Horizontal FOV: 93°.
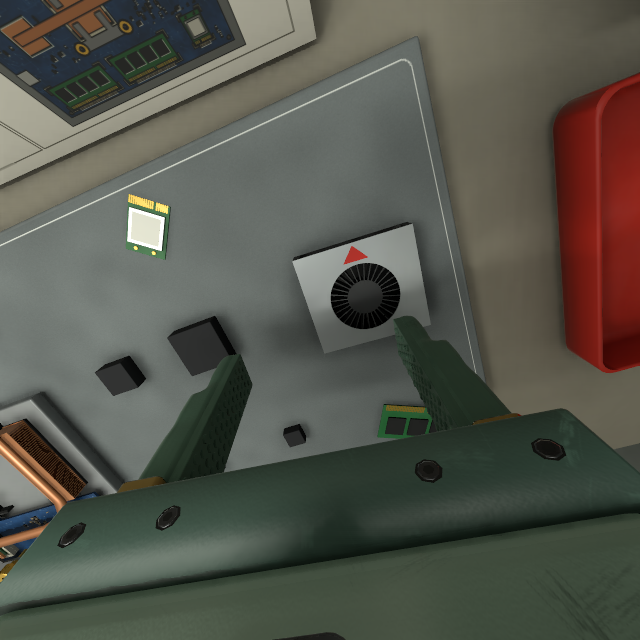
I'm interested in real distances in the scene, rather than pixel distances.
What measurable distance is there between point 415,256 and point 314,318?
6.6 centimetres

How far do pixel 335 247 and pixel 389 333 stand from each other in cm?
6.1

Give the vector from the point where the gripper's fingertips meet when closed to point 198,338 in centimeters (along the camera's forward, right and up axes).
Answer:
(3.0, -7.4, 0.6)

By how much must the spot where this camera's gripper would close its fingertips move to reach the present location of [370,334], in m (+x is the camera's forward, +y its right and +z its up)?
(0.028, 0.031, 0.008)

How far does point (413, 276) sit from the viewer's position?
166 mm

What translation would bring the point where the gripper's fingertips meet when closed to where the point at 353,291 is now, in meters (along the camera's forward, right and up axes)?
(0.019, 0.019, 0.033)

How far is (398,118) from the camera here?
0.146 meters

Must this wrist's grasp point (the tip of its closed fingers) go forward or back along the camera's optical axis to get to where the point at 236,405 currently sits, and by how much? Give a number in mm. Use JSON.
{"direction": "back", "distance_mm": 20}

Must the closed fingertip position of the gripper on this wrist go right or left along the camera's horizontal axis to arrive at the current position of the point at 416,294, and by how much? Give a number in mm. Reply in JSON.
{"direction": "right", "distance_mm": 55}

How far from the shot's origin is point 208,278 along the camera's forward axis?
0.583 feet

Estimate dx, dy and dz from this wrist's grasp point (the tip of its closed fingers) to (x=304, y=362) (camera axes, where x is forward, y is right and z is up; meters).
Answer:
(0.049, -0.010, -0.012)

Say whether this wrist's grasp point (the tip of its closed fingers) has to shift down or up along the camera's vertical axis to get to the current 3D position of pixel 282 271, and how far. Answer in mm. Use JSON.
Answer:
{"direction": "up", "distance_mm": 45}

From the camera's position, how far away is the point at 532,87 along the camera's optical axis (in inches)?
5.81

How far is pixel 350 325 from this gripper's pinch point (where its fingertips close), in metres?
0.036

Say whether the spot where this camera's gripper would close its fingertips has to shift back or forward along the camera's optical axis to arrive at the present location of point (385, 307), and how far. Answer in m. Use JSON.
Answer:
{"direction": "forward", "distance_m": 0.027}

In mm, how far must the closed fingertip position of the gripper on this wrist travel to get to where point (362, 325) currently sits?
41

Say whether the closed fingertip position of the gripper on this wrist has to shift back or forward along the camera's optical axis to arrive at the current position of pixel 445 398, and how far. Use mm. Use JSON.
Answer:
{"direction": "back", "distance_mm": 64}

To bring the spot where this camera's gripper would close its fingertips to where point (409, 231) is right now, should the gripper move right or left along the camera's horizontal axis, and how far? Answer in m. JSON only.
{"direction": "right", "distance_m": 0.047}

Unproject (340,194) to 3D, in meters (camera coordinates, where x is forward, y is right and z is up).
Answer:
(0.160, 0.011, 0.067)

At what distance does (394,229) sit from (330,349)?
7.8 centimetres
